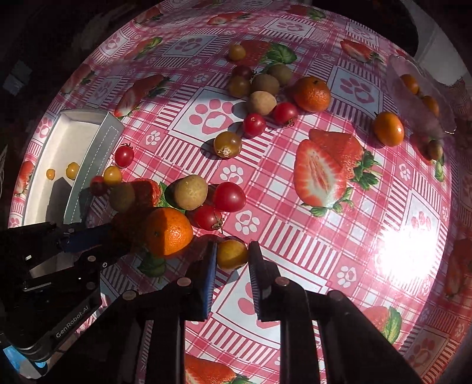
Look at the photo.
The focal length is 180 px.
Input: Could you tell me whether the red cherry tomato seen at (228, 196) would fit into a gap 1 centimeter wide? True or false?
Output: false
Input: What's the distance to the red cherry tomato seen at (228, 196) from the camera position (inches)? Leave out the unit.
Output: 5.0
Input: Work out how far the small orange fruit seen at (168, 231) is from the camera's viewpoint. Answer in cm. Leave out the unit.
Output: 11.8
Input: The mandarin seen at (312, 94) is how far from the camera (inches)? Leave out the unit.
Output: 4.9
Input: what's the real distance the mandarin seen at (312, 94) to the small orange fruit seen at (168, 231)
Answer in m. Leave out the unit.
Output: 0.160
